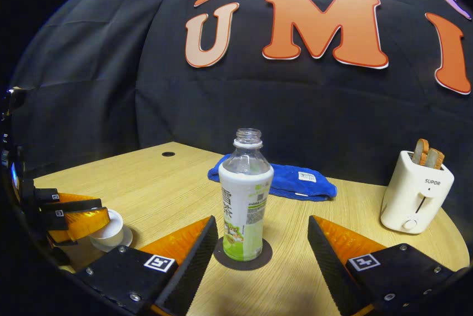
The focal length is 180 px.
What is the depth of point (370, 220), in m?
0.335
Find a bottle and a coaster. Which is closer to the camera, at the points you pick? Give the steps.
Bottle: pixel (243, 205), depth ≈ 18.2 cm
Coaster: pixel (242, 261), depth ≈ 22.8 cm
Depths: 18.2 < 22.8
Closer to the camera: bottle
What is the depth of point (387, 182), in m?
0.485
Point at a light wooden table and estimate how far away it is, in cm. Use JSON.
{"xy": [154, 183], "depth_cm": 45.7}
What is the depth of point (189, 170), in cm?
58.0
